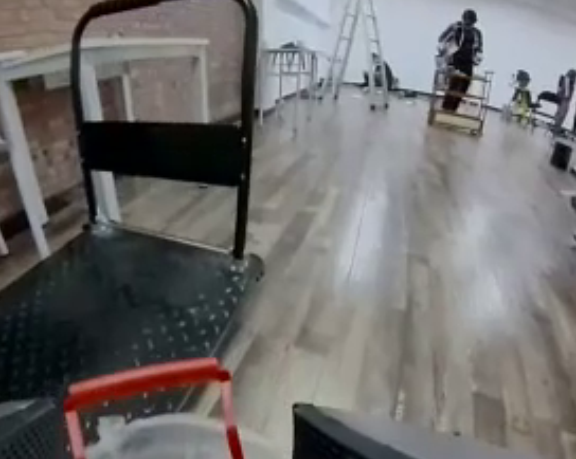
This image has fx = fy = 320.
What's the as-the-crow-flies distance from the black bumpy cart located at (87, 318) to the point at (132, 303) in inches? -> About 4.2 inches.
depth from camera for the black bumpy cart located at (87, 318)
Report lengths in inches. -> About 22.8 inches.
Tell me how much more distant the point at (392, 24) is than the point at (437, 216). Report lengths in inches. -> About 145.9 inches.
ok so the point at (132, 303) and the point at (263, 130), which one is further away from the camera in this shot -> The point at (263, 130).
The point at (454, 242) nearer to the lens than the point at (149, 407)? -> Nope.
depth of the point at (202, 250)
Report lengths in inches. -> About 34.1 inches.
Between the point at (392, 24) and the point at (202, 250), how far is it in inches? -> About 244.3 inches.
